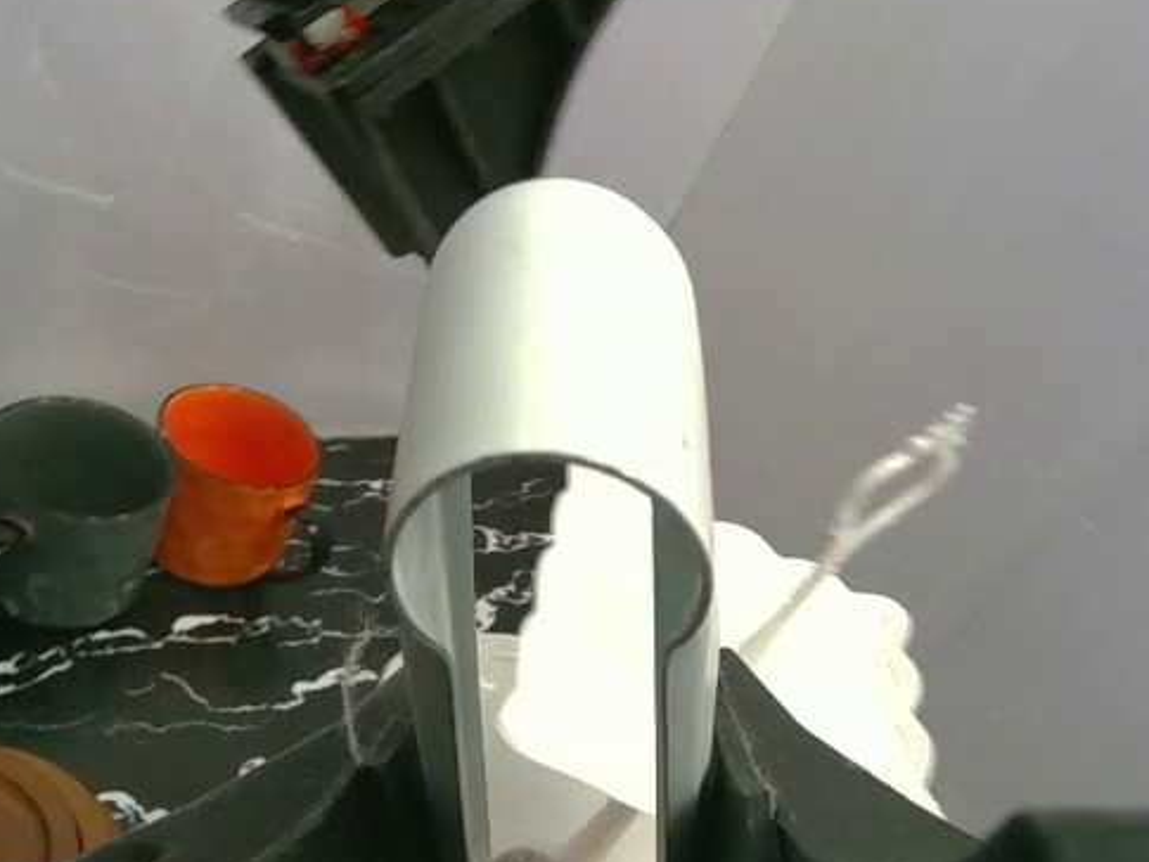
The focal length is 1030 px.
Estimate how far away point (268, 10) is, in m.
0.258
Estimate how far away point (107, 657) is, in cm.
53.0
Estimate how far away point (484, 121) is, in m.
0.266
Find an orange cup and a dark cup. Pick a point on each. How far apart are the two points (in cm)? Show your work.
Orange cup: at (245, 441), depth ≈ 61.4 cm
Dark cup: at (69, 465), depth ≈ 53.4 cm
Offset in the image plane ≈ 6.6 cm
Depth offset = 61.4 - 53.4 = 8.0 cm
Straight-line distance = √(offset in the image plane² + depth offset²) = √(6.6² + 8.0²) = 10.4 cm
